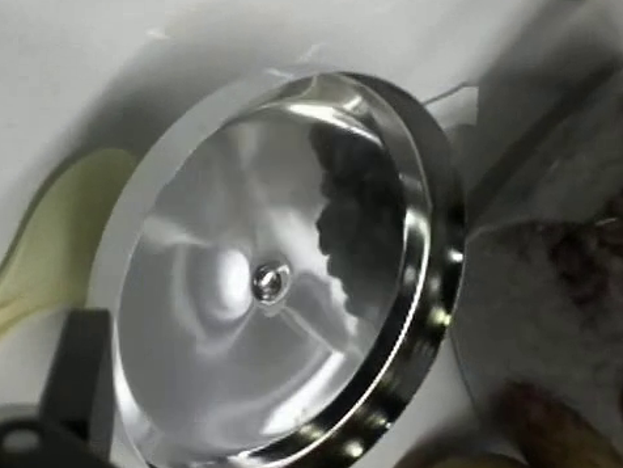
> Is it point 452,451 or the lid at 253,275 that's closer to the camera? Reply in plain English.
Looking at point 452,451 and the lid at 253,275, the camera sits closer to the lid at 253,275.
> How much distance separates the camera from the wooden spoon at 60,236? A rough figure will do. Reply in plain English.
The wooden spoon at 60,236 appears at a camera distance of 10 inches.
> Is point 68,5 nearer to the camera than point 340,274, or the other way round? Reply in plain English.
Comparing how far point 340,274 and point 68,5 are from the camera, the nearer is point 68,5.
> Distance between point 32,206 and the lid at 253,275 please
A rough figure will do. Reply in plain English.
The distance of point 32,206 from the lid at 253,275 is about 3 inches.
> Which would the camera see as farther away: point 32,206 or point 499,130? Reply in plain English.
Checking point 32,206 against point 499,130, the farther from the camera turns out to be point 499,130.
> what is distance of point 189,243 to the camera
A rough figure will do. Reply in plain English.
Point 189,243 is at a depth of 10 inches.
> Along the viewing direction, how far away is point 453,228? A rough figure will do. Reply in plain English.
The z-distance from the camera to point 453,228 is 12 inches.
